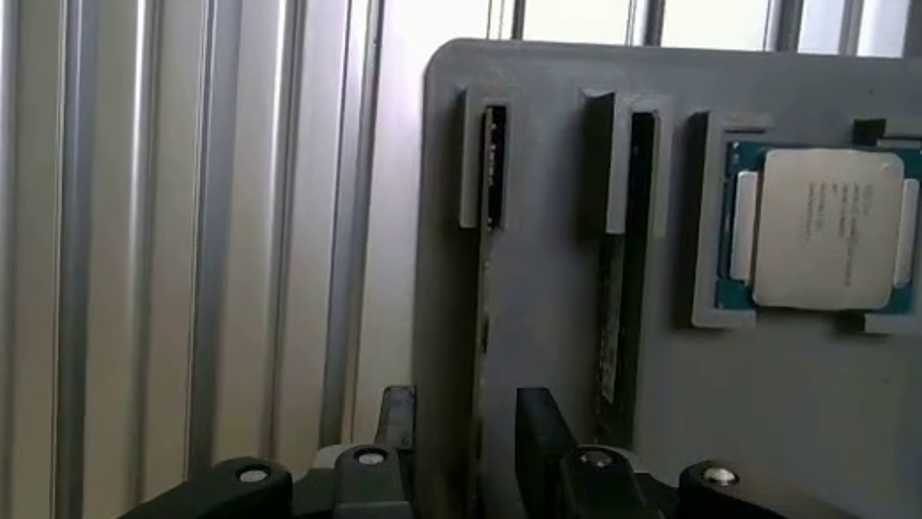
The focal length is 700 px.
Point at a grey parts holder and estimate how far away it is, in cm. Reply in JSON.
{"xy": [862, 417], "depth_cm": 20.2}
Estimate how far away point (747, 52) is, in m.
0.193
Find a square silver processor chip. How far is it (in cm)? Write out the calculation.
Position in the image: (830, 201)
Opposite edges: (822, 308), (835, 149)
Size in pixels = sqrt((835 - 822)^2 + (308 - 149)^2) = 160 px
Real size ≈ 4.2 cm
Depth = focal length * real size / size in pixels = 700 * 4.2 / 160 = 18.4 cm
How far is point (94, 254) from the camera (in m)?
0.201
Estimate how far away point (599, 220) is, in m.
0.181
